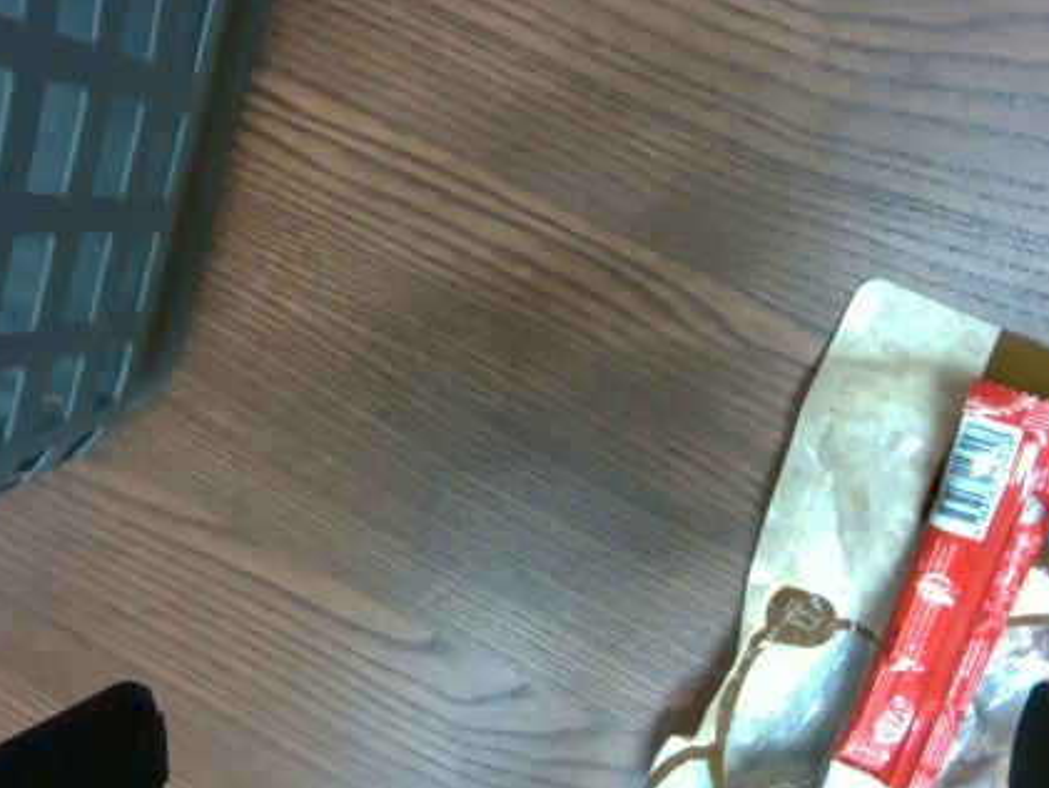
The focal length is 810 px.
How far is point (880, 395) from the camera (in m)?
0.255
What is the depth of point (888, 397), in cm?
25.5
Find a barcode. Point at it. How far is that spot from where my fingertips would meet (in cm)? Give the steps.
Where the fingertips would meet: pixel (563, 730), depth ≈ 9.5 cm
Barcode: pixel (987, 440), depth ≈ 21.9 cm
Ahead = object depth - fingertip depth = 21.9 - 9.5 = 12.4 cm
Right of the fingertips ≈ 11.4 cm
Down from the fingertips ≈ -3.5 cm
Straight-line distance = sqrt(ahead^2 + right^2 + down^2) = sqrt(12.4^2 + 11.4^2 + (-3.5)^2) = 17.2 cm
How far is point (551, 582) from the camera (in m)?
0.294
